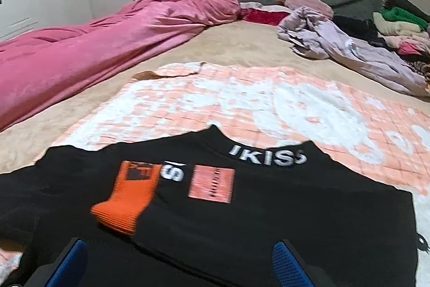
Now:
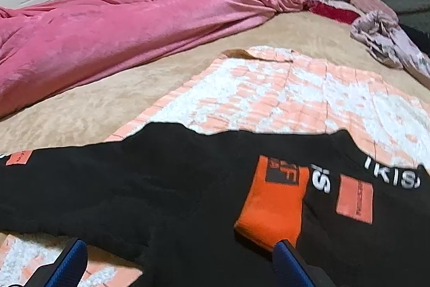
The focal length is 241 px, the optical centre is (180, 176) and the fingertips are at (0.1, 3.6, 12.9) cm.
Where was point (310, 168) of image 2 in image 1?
[163, 163]
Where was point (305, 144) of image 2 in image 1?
[168, 145]
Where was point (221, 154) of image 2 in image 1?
[99, 164]
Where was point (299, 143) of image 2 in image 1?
[163, 145]
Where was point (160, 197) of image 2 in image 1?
[48, 200]
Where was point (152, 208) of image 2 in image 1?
[40, 208]
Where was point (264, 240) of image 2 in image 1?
[116, 224]
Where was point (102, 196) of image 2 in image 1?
[15, 205]
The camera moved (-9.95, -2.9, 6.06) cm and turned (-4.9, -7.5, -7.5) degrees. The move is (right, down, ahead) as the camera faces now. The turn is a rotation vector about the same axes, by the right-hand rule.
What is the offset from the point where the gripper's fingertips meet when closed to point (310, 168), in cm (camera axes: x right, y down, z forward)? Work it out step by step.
Match in image 1: (163, 163)
Lens distortion: too large to triangulate
Depth by eye ≈ 19.9 cm
Right of the camera ≈ 12.0 cm
Down from the camera ≈ -0.7 cm
From the fingertips = (right, down, depth) - fingertips = (12.0, -0.7, 19.9) - (0.1, 3.6, 12.9) = (11.9, -4.3, 7.0) cm
Between the fingers? no
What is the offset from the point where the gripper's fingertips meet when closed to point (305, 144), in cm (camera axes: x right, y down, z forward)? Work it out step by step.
Match in image 1: (168, 145)
Lens distortion: too large to triangulate
Depth by eye ≈ 22.6 cm
Right of the camera ≈ 13.0 cm
Down from the camera ≈ -3.3 cm
From the fingertips = (right, down, depth) - fingertips = (13.0, -3.3, 22.6) - (0.1, 3.6, 12.9) = (12.9, -6.9, 9.7) cm
Between the fingers? no
